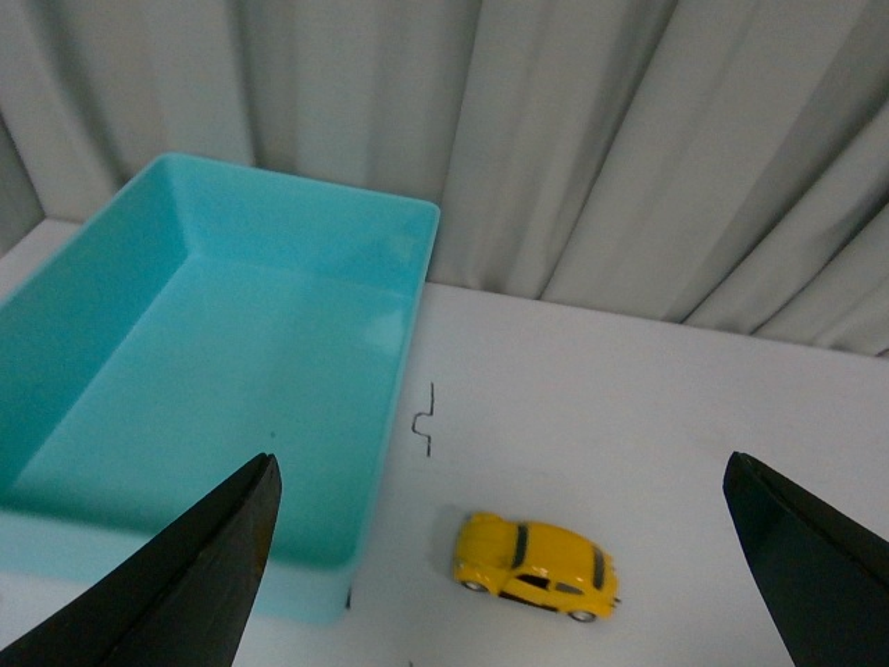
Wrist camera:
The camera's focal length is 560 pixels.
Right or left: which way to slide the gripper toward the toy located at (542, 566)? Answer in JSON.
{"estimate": "right"}
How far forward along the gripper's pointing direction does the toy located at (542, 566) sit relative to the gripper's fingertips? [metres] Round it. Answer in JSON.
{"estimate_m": 0.14}
